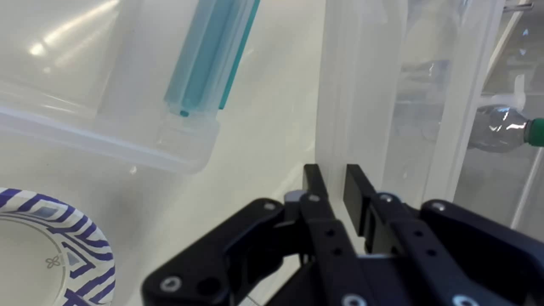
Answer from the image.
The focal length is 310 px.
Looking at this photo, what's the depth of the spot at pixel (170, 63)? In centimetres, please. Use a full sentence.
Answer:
From where the picture was taken, the spot at pixel (170, 63) is about 27.4 centimetres away.
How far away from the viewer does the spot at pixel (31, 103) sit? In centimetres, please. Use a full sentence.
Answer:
The spot at pixel (31, 103) appears at a camera distance of 21.6 centimetres.
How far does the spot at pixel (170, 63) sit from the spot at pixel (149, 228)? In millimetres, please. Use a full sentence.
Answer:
The segment joining the spot at pixel (149, 228) and the spot at pixel (170, 63) has a length of 150 millimetres.
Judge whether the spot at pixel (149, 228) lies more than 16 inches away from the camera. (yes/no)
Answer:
no
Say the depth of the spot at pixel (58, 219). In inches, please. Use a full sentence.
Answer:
The spot at pixel (58, 219) is at a depth of 8.2 inches.
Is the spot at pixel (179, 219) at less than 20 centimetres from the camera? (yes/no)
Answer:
no
